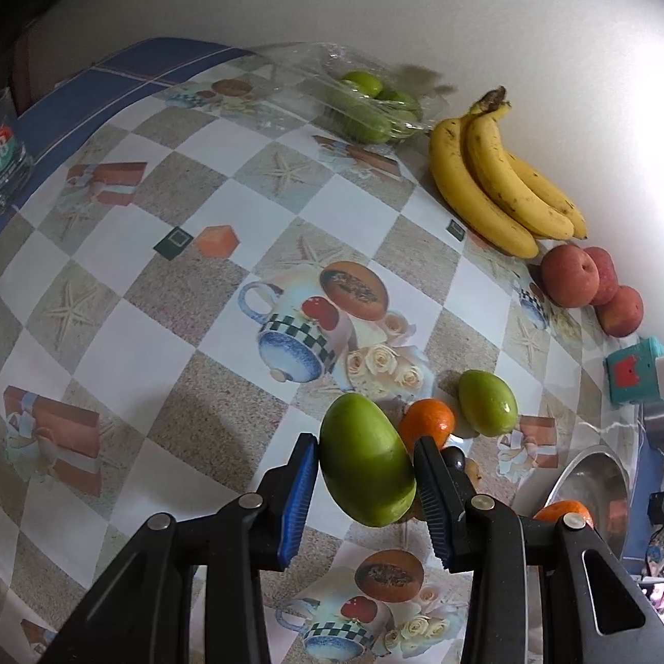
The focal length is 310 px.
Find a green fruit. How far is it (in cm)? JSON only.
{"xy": [366, 467], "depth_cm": 11.0}
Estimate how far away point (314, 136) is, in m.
0.25
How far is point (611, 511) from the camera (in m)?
0.27
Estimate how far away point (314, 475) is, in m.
0.11
